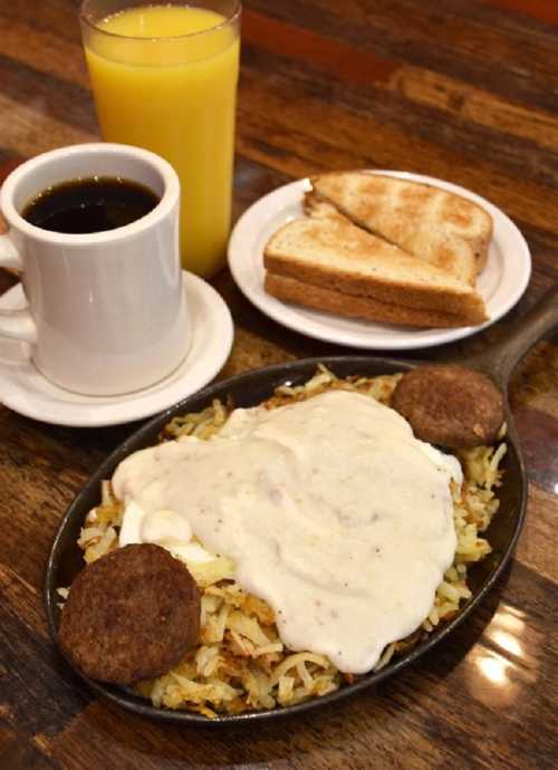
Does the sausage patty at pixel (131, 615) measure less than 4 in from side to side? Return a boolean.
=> true
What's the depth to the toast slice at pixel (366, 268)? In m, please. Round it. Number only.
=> 0.72
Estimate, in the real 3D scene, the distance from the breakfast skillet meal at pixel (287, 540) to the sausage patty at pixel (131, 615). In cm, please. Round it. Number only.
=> 8
